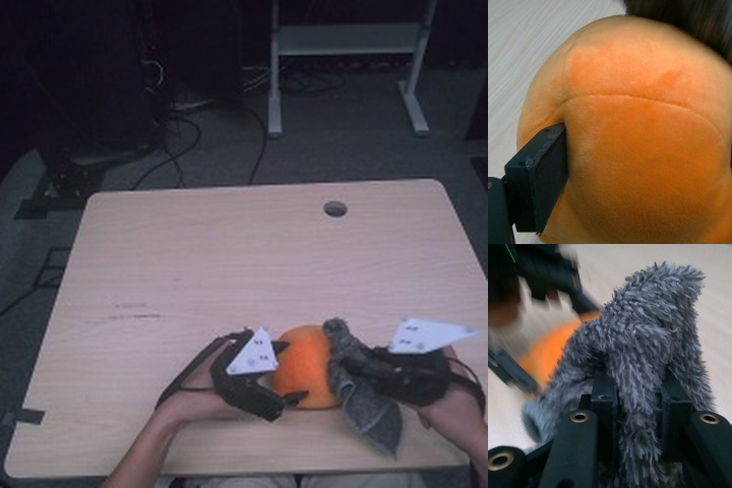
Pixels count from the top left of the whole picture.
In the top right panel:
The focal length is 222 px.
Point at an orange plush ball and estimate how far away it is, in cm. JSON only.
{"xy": [640, 137], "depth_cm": 7.4}
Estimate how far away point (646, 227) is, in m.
0.074
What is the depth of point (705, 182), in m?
0.074
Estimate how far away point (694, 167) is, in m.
0.074
